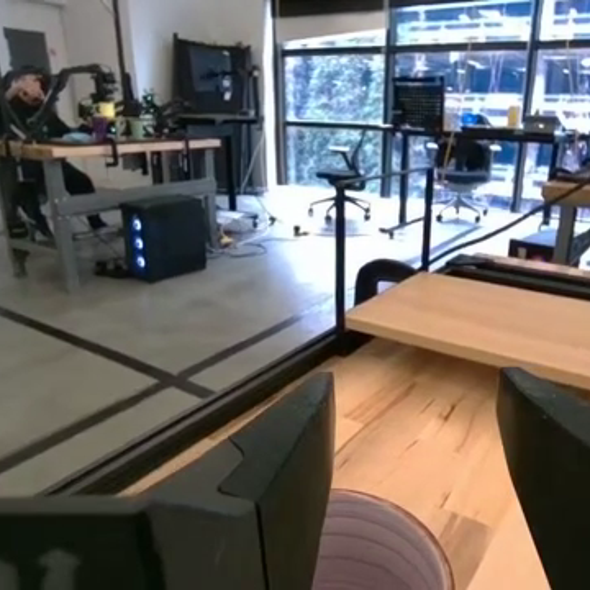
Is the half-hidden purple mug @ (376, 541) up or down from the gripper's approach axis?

down

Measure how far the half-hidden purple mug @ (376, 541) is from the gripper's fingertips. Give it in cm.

12.1 cm

